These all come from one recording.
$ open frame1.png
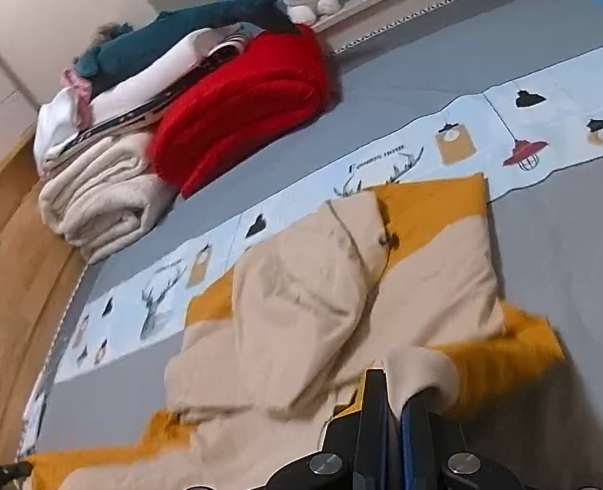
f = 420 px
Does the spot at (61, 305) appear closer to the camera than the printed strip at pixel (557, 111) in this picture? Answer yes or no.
No.
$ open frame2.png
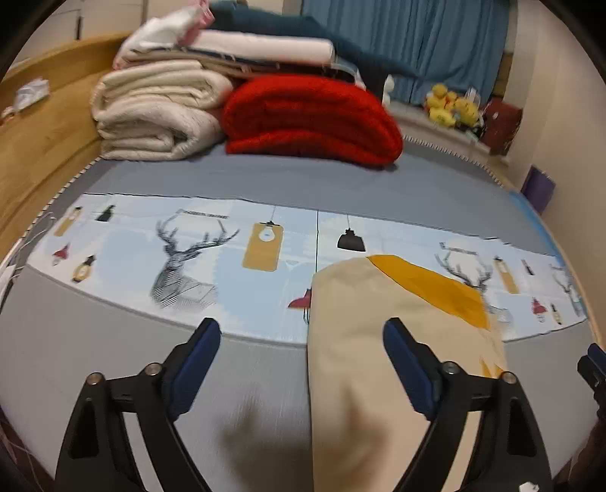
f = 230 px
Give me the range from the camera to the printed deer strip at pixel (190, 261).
Its depth is about 37.5 centimeters.
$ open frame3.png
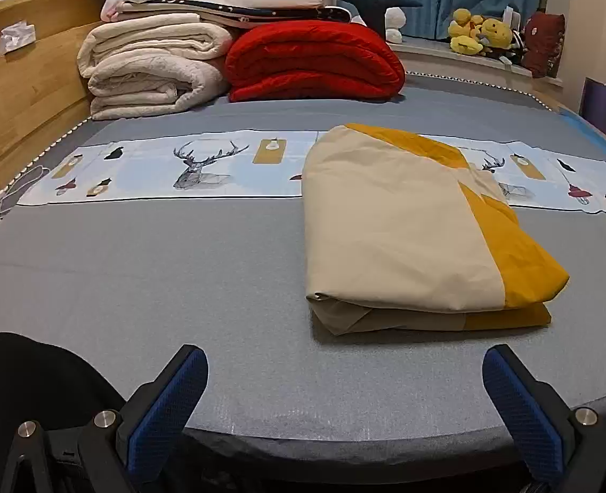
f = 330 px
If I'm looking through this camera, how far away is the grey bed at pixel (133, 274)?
I'd estimate 42.1 centimeters.
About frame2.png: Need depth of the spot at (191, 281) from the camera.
I'd estimate 35.0 centimeters.
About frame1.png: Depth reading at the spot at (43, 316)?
133.3 centimeters.
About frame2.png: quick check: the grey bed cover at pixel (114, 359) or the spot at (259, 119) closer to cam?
It looks like the grey bed cover at pixel (114, 359) is nearer.
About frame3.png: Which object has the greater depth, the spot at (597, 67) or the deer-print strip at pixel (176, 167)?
The spot at (597, 67), I'd say.
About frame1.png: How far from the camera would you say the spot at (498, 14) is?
About 95.6 centimeters from the camera.
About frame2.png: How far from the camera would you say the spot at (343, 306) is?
Depth: 26.2 centimeters.
